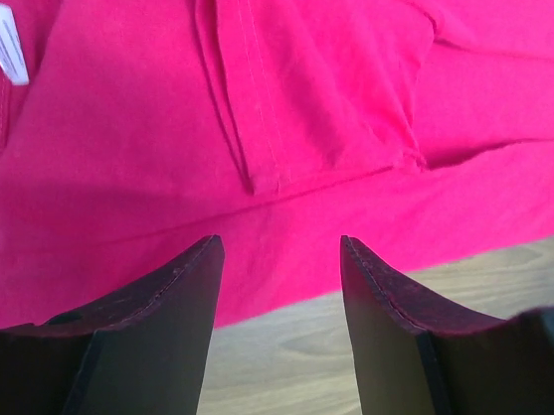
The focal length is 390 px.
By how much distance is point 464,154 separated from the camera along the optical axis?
0.288 meters

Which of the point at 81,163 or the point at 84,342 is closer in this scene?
the point at 84,342

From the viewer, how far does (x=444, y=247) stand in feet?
0.985

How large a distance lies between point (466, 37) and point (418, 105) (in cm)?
6.0

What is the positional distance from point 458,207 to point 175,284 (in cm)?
25.8

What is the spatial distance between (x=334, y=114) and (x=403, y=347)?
0.148 m

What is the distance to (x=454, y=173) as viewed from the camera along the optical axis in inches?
10.96

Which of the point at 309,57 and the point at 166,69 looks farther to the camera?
the point at 309,57

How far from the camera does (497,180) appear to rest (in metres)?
0.313

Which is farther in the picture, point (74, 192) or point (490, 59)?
point (490, 59)

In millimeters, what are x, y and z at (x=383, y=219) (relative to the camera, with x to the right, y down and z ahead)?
(71, 8, 254)

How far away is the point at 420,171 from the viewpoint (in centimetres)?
25.4

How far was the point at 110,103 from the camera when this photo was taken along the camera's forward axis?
0.160m

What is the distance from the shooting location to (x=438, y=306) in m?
0.079

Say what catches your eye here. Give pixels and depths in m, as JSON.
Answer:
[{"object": "white label", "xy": [2, 39], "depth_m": 0.128}, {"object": "cloth", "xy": [303, 126], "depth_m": 0.198}]

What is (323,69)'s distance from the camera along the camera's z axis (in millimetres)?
198

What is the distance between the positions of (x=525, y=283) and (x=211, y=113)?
1.259ft

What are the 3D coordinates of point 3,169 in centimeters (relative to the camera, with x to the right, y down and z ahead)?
(-10.2, -1.4, 14.9)
